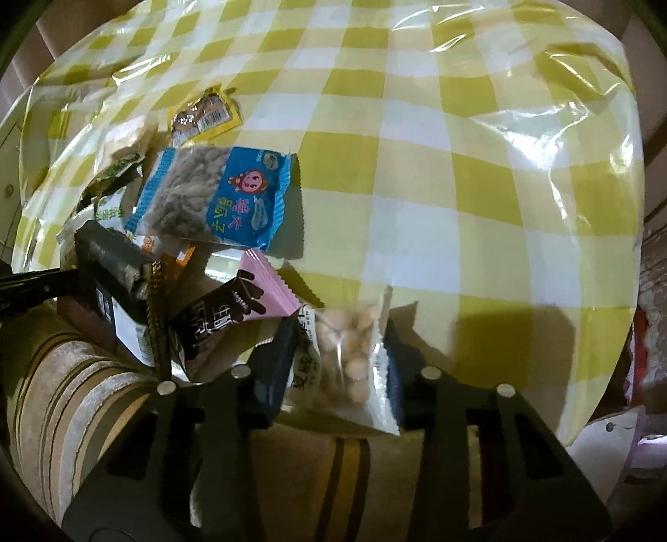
### between the surface at (x=279, y=149) and the surface at (x=447, y=229) which is further from camera
the surface at (x=279, y=149)

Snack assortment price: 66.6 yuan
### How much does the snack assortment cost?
66.6 yuan

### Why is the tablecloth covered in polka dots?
It isn't; it has a checked pattern.

### Which is farther out, the spot at (x=134, y=339) or the blue packet at (x=217, y=195)?
the blue packet

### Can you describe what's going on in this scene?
A black gripper reaches over a surface covered with a shiny checked plastic cloth, with its fingers around a clear packet of round, pale pieces. Several other small packaged snacks are piled to the left. Striped fabric shows along the bottom, and most of the cloth on the right is empty.

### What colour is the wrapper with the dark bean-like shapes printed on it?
Pink and dark brown or black.

